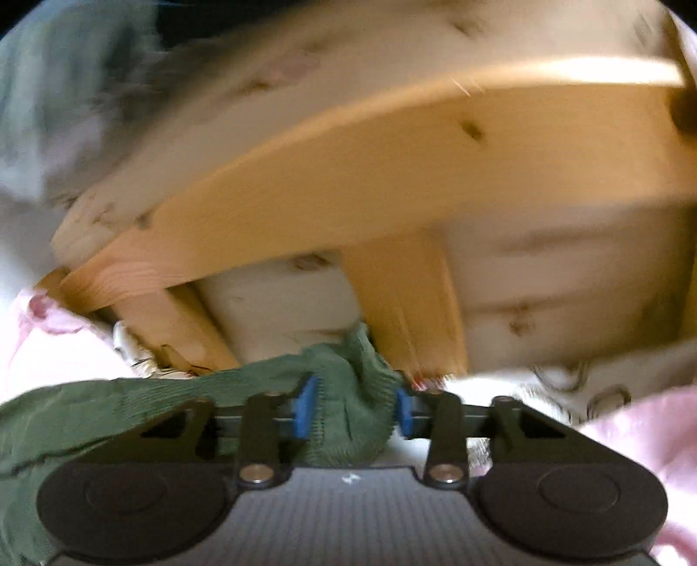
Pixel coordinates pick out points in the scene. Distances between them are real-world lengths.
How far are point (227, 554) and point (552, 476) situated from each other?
58 millimetres

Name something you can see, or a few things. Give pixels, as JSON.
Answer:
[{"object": "pink sheet", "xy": [645, 436]}, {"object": "green sleeve", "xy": [349, 392]}]

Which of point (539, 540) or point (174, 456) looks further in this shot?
point (174, 456)

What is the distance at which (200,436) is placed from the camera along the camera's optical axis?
0.218 ft

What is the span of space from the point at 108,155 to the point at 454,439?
247 millimetres

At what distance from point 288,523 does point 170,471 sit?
0.089 ft

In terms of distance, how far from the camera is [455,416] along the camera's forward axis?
0.080m

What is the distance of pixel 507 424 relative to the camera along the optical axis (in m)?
0.072

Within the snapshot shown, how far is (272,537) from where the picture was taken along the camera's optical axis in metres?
0.039

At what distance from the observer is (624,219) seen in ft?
0.307

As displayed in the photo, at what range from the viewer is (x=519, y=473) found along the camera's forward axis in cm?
5.0

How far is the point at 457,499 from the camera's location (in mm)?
47

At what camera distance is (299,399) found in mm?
95

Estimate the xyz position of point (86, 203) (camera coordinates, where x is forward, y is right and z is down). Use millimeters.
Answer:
(181, -207, -76)

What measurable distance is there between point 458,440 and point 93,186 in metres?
0.267

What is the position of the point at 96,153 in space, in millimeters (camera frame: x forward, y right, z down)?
(157, -179, -104)
